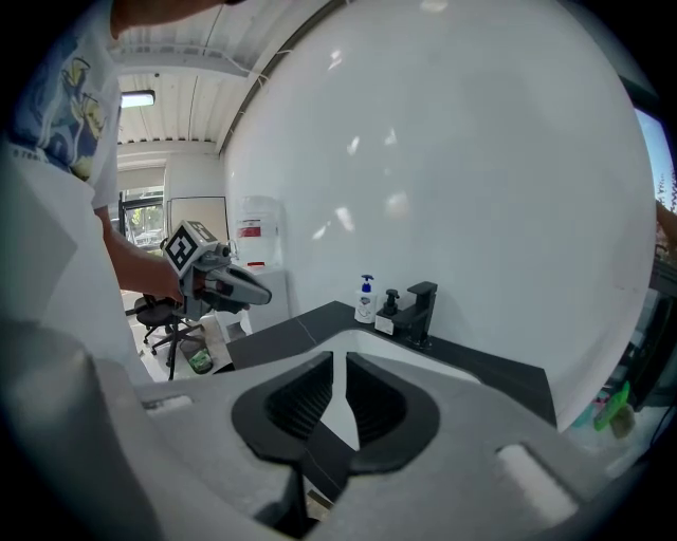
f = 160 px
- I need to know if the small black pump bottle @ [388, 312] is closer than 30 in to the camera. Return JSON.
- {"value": true}
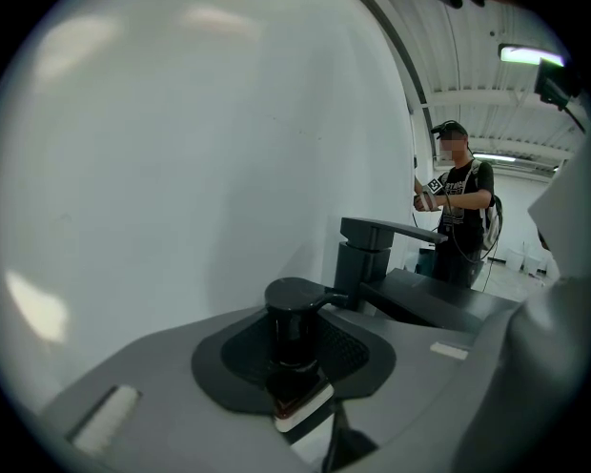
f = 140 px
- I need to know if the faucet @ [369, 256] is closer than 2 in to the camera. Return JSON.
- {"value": false}
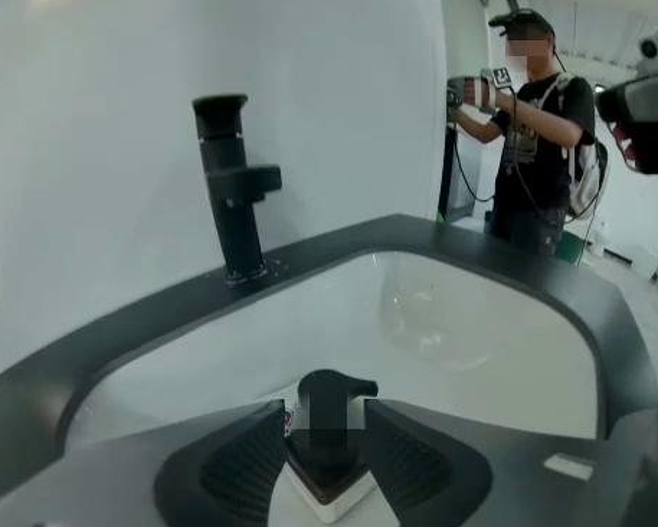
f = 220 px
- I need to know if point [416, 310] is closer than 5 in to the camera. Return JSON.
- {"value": false}
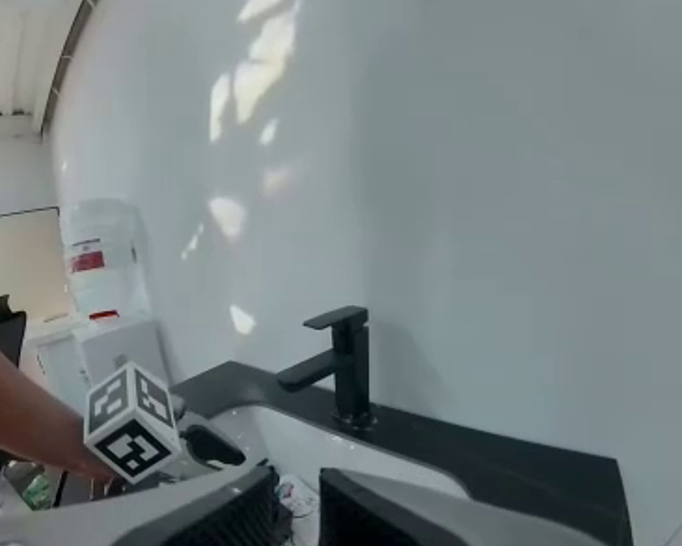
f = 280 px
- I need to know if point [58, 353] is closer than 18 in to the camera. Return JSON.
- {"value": false}
